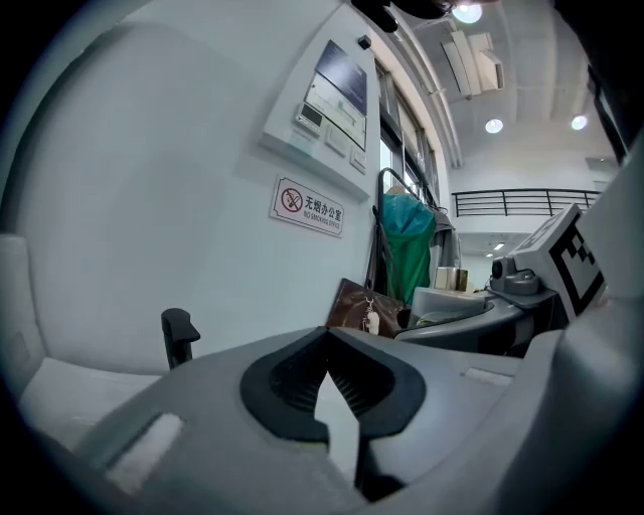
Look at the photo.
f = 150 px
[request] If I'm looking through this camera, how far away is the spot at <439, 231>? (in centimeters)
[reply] 58.6 centimeters.
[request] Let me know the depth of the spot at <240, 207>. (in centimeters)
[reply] 29.4 centimeters.
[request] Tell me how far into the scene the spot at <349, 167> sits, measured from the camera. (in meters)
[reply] 0.448 meters.
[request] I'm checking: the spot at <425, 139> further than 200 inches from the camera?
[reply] No.
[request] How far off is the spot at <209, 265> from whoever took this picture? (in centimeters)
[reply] 25.8 centimeters.
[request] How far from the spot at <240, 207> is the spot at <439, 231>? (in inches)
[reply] 29.7 inches.
